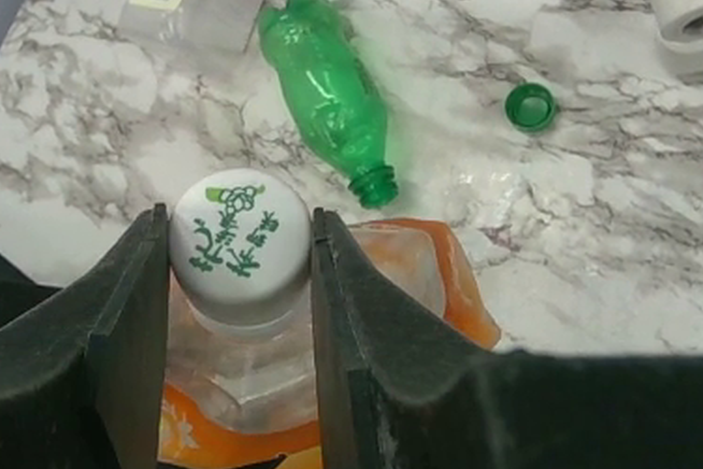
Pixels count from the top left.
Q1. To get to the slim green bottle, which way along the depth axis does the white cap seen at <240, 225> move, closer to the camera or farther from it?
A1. farther

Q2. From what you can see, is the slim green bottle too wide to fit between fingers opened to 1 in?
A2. yes

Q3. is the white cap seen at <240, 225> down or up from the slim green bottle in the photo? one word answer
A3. down

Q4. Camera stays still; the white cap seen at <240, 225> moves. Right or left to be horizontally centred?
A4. right

